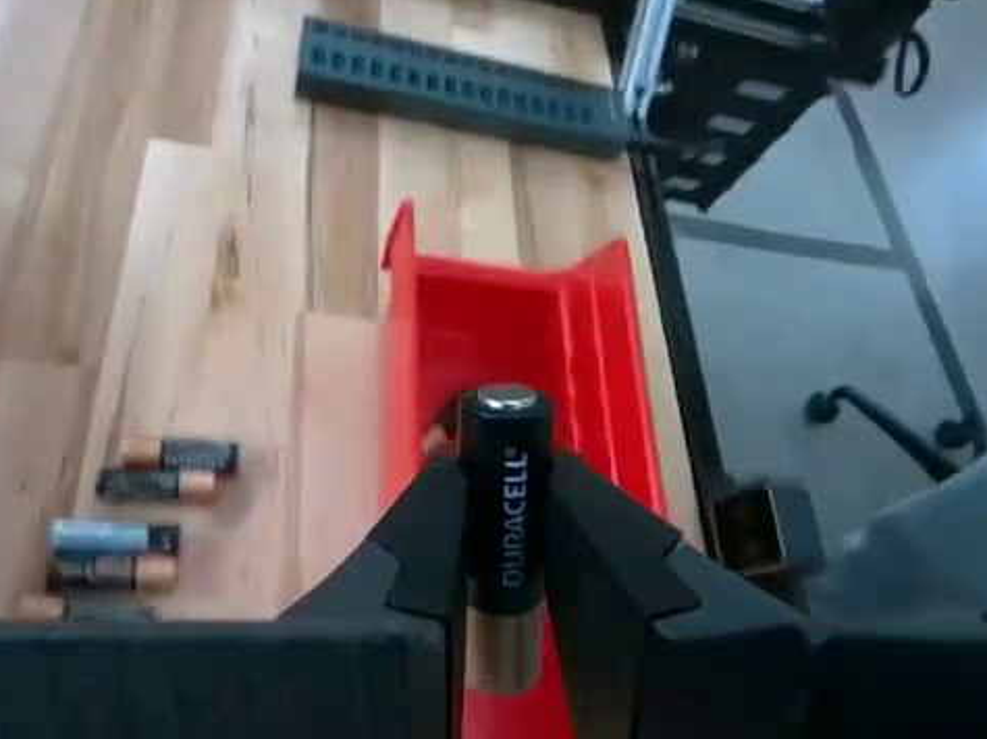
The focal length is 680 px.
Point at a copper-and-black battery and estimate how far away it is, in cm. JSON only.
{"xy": [508, 420], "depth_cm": 9.1}
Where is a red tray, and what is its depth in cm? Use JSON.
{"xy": [489, 324], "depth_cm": 36.4}
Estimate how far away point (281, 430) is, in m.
0.33
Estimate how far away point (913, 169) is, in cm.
201.3
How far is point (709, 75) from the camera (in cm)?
58.3
